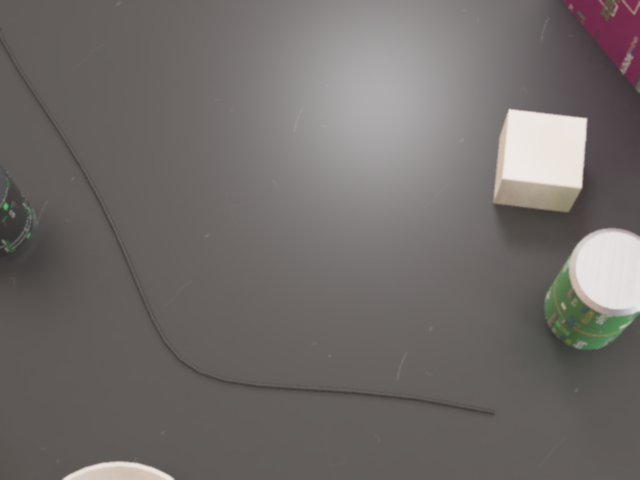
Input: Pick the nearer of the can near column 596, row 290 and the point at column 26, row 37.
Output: The can near column 596, row 290.
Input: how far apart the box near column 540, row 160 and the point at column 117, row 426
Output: About 39.8 centimetres.
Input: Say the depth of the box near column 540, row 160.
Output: About 100.3 centimetres.
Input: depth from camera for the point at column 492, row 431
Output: About 100.1 centimetres.
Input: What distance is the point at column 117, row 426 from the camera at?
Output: About 100.6 centimetres.
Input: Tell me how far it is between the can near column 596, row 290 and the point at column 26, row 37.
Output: About 54.2 centimetres.
